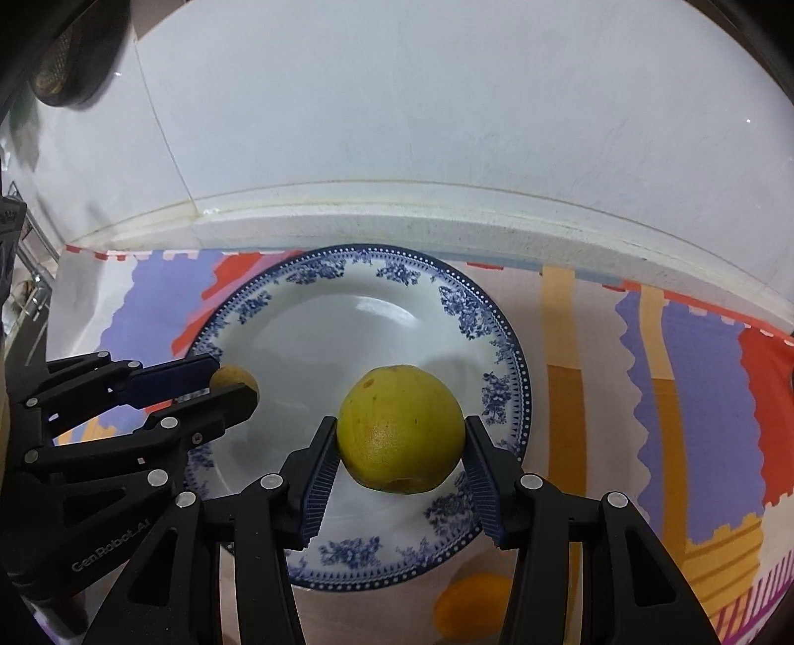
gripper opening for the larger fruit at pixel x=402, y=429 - 2 in.
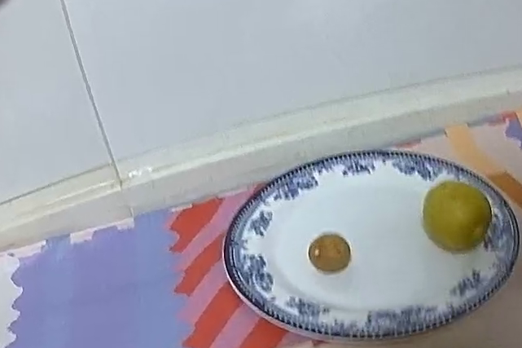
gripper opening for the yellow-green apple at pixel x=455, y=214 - 2 in.
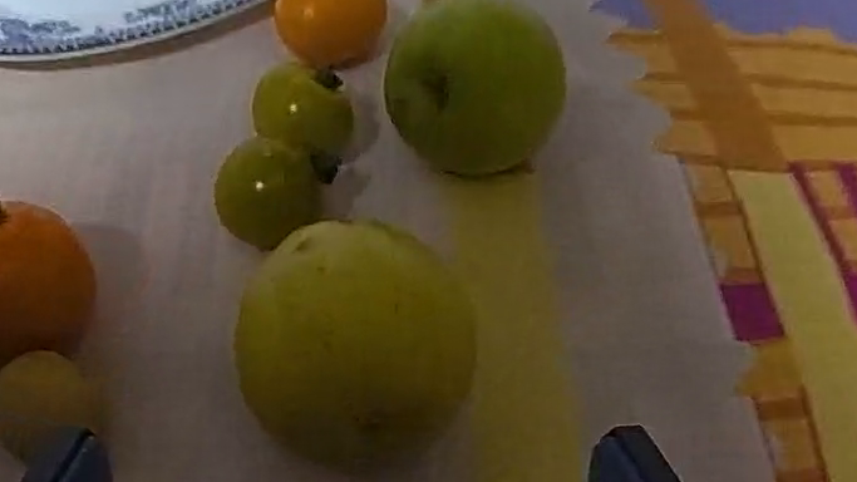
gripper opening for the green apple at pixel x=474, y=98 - 2 in.
